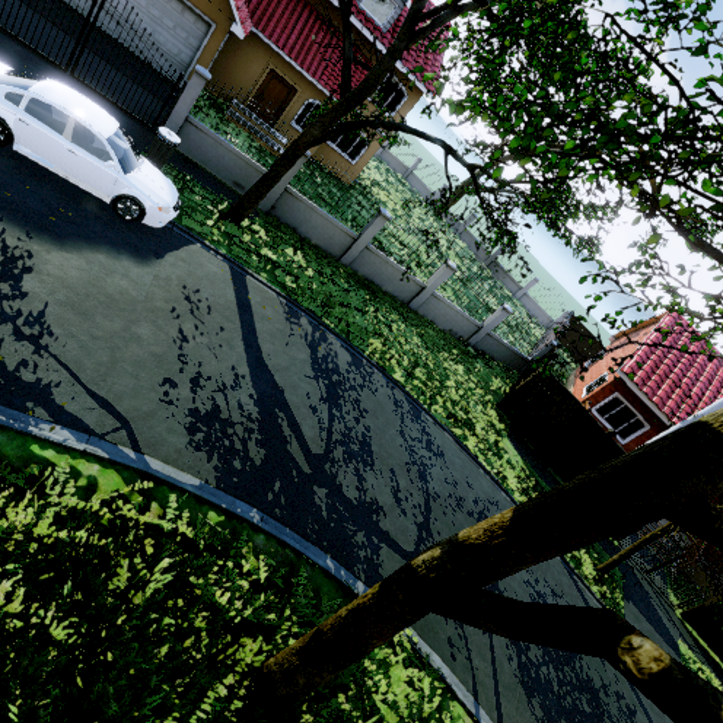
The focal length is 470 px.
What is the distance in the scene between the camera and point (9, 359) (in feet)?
21.0

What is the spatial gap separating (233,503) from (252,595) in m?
1.42

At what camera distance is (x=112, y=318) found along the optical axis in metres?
8.18

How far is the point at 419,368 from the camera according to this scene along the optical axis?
16083mm

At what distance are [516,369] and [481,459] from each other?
9713mm

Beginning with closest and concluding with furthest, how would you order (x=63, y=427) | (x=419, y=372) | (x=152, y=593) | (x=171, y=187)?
(x=152, y=593), (x=63, y=427), (x=171, y=187), (x=419, y=372)

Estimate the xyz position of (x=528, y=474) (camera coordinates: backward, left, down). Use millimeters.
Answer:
(-16516, -5666, 3804)

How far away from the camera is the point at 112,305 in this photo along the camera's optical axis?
837cm

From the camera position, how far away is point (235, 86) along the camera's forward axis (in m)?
20.1

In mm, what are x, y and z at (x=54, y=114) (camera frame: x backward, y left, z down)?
(-10010, 7028, -5660)

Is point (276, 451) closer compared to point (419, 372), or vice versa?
point (276, 451)

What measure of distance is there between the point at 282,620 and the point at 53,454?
388cm

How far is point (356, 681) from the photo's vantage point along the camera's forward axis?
7.11 metres

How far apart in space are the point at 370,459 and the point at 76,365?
636 centimetres

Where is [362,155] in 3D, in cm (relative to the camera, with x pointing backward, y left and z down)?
(-2503, -1, -1141)

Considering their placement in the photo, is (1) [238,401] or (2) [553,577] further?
(2) [553,577]

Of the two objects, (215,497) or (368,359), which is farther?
(368,359)

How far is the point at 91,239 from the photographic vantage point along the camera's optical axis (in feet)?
29.7

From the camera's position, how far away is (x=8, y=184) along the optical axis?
8450 millimetres

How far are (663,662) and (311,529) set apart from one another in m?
6.54

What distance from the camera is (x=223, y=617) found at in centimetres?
636

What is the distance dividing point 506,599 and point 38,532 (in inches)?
198

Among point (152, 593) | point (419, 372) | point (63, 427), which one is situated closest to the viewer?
point (152, 593)
